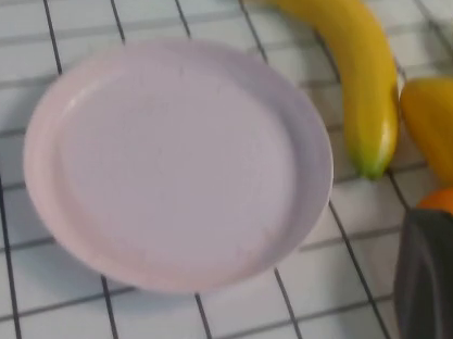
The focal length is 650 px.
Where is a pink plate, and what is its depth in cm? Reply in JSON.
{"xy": [179, 160], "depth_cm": 41.0}
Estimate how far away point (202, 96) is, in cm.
44.2
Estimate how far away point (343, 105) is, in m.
0.43
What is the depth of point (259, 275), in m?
0.36
